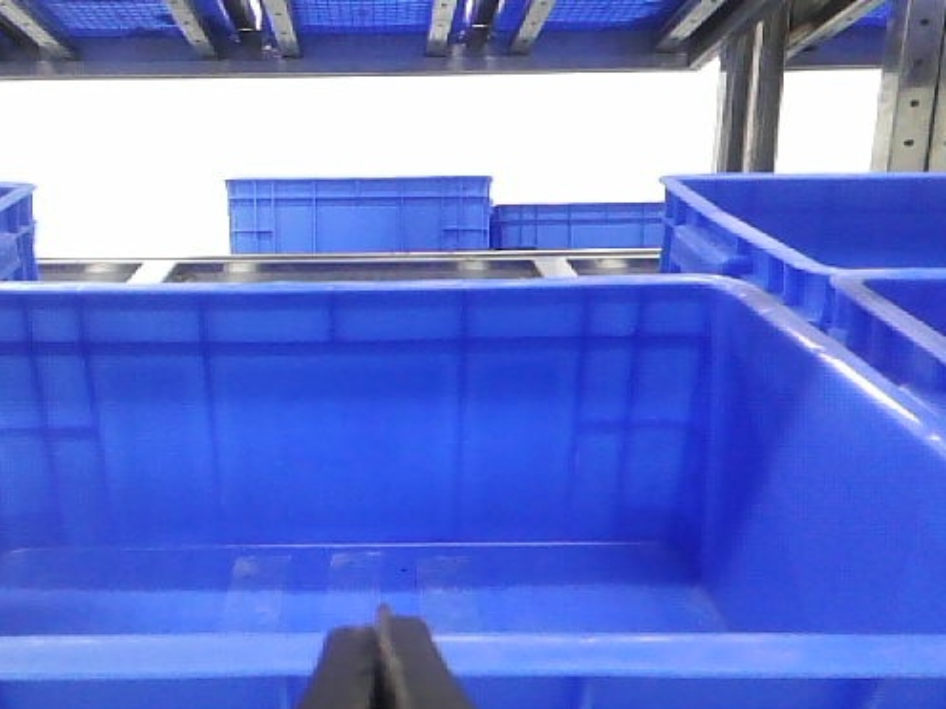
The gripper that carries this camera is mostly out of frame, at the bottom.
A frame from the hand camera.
fingers to the box @ 365,656 how far
Give it in millimeters. A rough figure will do. Just the number.
Answer:
17
